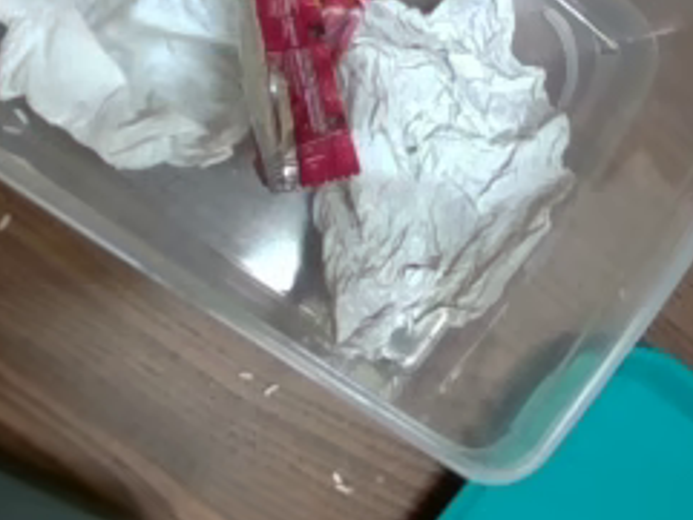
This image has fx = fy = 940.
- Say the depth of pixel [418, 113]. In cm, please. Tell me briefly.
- Roughly 34.5 cm.
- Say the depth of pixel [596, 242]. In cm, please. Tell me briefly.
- Roughly 33.0 cm.
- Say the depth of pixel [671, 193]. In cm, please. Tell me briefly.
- Roughly 30.5 cm.
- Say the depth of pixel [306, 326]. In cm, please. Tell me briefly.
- Roughly 36.4 cm.
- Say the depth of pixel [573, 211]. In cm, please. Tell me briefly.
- Roughly 35.5 cm.
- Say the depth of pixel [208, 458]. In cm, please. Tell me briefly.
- Roughly 36.7 cm.
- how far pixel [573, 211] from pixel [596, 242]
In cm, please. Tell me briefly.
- roughly 2.8 cm
